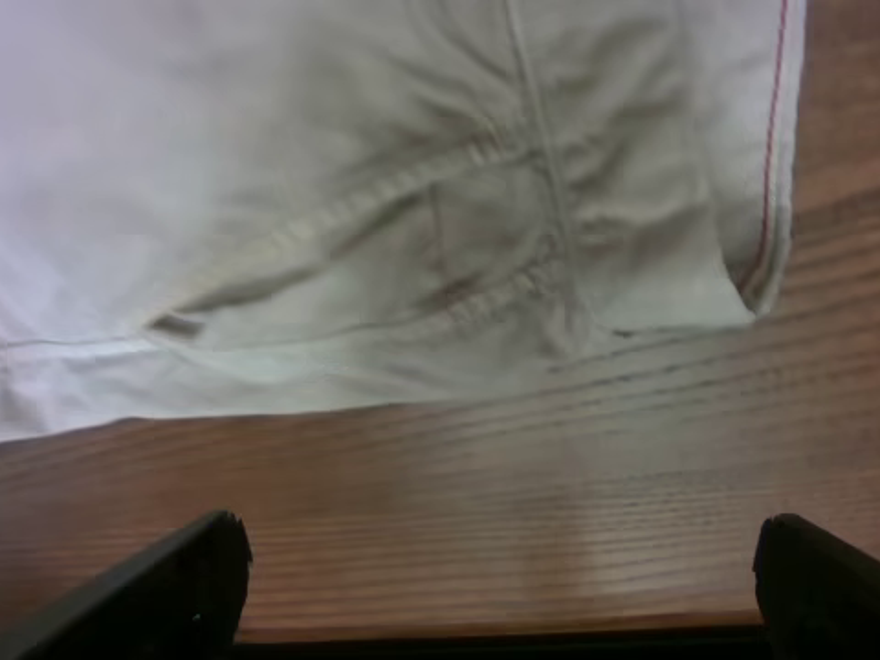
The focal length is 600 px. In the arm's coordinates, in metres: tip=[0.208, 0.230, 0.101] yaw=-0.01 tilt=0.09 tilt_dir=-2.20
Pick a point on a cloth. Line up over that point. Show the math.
Cloth: at (288, 204)
Going straight down, the gripper lands at: (518, 300)
Gap right in the image ≈ -0.067 m
Gap up in the image ≈ 0.025 m
Image right, in the arm's axes = (cos(yaw), sin(yaw)) = (cos(-0.01), sin(-0.01)) = (1.000, -0.010)
Image up, in the arm's axes = (-sin(yaw), cos(yaw)) = (0.010, 1.000)
Move = gap right * image right + gap up * image up = -0.067 * (1.000, -0.010) + 0.025 * (0.010, 1.000) = (-0.067, 0.026) m
Goal = tip + move = (0.208, 0.230) + (-0.067, 0.026) = (0.141, 0.256) m
Length of the move = sqrt((-0.067)^2 + 0.026^2) = 0.072 m
Already lined up (within 0.02 m)? 0.072 >= 0.02, so no
